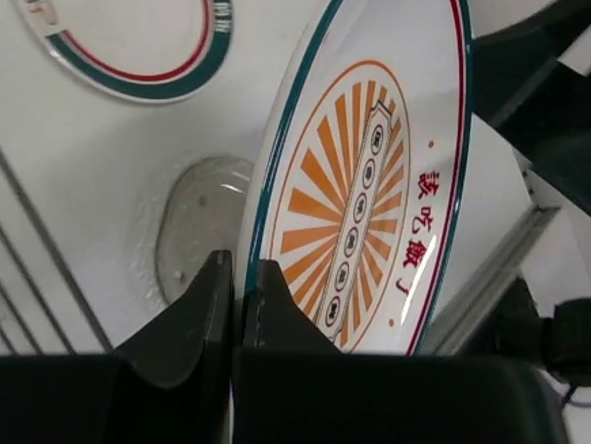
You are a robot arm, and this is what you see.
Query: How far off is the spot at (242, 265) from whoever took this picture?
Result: 12.2 cm
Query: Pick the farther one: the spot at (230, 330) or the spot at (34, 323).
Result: the spot at (34, 323)
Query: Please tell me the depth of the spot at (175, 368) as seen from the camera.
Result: 7.1 cm
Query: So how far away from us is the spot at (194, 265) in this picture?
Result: 40.5 cm
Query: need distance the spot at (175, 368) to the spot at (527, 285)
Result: 73.3 cm
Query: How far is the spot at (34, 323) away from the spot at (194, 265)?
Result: 12.2 cm
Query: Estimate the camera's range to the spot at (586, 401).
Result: 79.6 cm
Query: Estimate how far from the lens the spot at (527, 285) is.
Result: 72.5 cm
